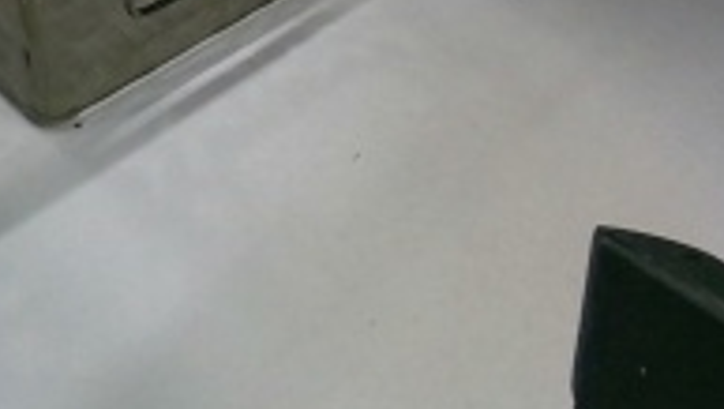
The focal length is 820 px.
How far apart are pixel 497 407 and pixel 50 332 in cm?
12.8

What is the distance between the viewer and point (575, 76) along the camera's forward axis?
13.66 inches

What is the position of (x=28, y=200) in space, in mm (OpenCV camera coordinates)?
(-104, -1, 239)

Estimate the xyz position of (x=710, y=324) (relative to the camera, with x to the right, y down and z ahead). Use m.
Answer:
(0.032, 0.011, 0.083)

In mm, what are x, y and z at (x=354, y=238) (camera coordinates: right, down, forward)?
(-4, 11, 265)

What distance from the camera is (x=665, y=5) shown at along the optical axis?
398mm

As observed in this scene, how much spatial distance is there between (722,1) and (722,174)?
0.12 meters

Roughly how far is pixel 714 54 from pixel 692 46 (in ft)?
0.03

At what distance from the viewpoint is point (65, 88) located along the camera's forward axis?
250mm

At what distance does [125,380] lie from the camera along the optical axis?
0.697 ft

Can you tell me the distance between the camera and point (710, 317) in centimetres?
8.3

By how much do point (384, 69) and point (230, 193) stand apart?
9.1cm

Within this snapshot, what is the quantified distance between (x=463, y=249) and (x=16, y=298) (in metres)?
0.14

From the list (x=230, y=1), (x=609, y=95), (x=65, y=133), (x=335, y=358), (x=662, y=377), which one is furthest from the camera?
(x=609, y=95)

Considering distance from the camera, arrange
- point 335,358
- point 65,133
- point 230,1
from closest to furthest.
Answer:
point 335,358
point 65,133
point 230,1

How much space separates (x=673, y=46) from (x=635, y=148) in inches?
2.91

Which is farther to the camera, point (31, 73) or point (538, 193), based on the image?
point (538, 193)

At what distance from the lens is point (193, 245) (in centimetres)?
24.6

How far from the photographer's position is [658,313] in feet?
0.29

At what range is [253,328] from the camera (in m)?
0.23

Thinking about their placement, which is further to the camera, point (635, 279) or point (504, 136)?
point (504, 136)

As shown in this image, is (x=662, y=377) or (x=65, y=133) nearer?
(x=662, y=377)

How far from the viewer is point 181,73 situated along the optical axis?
291 millimetres
